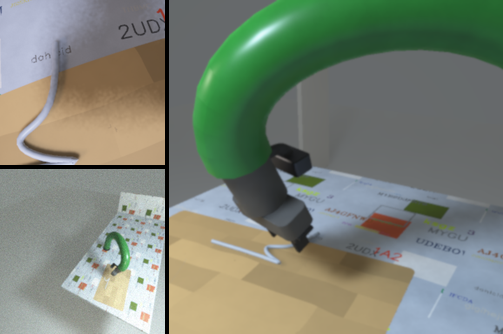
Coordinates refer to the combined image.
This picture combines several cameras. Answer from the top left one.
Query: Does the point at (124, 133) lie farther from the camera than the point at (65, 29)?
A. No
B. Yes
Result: A
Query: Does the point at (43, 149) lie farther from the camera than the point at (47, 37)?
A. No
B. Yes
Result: A
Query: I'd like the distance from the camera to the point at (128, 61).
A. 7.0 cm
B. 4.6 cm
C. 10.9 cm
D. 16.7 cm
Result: D
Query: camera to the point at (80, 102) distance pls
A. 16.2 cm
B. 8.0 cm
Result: A
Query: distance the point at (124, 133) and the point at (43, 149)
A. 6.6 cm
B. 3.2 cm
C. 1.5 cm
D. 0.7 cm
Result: A
